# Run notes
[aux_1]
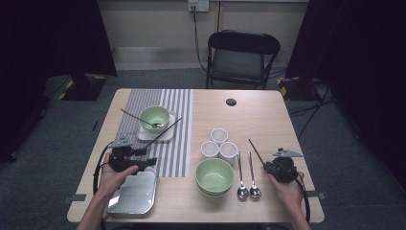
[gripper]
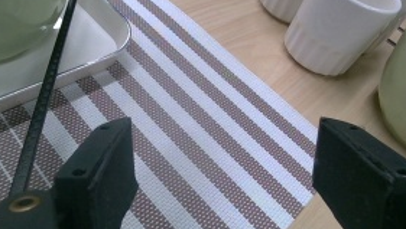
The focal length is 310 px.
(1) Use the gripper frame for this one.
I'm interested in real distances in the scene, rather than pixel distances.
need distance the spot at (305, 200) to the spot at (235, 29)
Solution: 158mm
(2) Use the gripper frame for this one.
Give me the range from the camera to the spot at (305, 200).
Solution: 187mm
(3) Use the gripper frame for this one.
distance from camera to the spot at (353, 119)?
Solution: 245mm
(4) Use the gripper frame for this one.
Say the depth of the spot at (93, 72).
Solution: 198mm
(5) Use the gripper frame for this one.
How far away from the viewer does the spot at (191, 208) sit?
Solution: 165mm
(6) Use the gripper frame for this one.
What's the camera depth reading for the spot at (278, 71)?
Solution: 257mm
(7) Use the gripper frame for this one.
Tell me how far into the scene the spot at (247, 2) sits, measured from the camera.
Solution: 311mm
